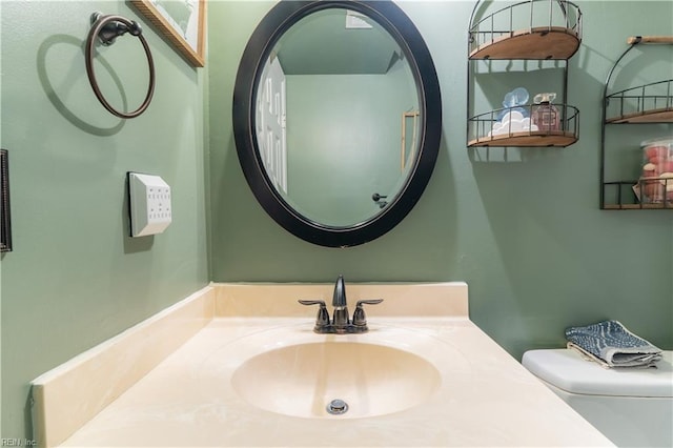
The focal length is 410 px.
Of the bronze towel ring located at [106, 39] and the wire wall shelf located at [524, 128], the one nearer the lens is the bronze towel ring.
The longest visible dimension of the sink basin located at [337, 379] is 47.7 cm.
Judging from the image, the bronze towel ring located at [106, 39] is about 17.7 cm long.
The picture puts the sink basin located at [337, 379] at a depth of 96.8 cm.
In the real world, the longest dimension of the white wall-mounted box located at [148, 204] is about 11.4 cm.
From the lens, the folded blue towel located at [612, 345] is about 101.6 cm away.
